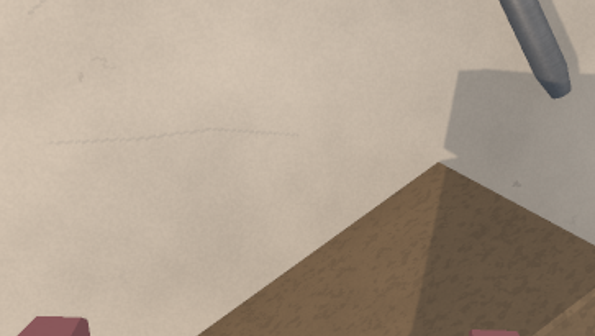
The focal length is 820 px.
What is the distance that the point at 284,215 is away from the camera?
20.5 cm

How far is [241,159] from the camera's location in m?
0.199

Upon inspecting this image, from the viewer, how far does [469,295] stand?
153 millimetres

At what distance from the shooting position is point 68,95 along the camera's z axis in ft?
0.612

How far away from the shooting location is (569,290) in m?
0.138

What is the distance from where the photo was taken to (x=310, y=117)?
0.201 meters

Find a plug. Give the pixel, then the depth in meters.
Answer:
(526,18), 0.200 meters

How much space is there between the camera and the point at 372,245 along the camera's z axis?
193mm

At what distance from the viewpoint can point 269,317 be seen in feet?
0.630
